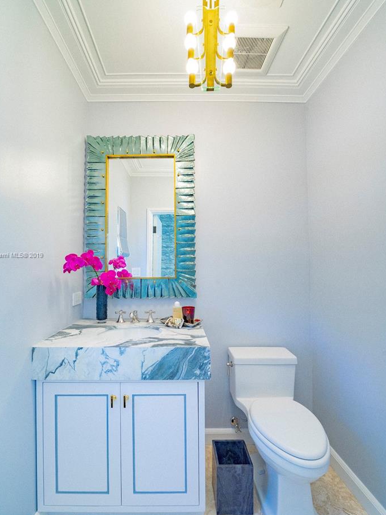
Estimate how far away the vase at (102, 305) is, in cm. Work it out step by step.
Opposite edges: (101, 285), (101, 321)
Physical size ~ 25.5 cm
Size in pixels = 321 - 285 = 36 px
Focal length ~ 230 px
Distance = focal length * physical size / size in pixels = 230 * 25.5 / 36 = 162.9 cm
